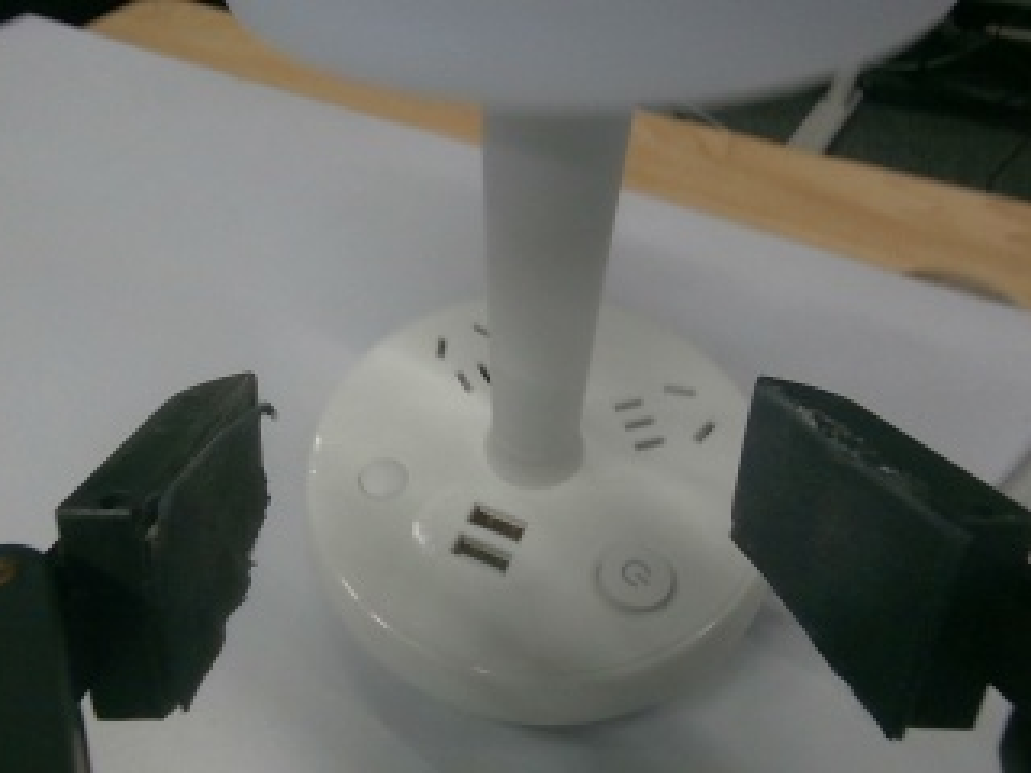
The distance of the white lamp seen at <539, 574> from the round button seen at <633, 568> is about 2.0 cm.
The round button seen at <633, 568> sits 15.2 cm from the camera.
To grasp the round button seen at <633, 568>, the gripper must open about 1.6 cm.
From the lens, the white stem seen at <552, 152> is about 10.4 cm away.
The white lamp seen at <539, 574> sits 15.3 cm from the camera.
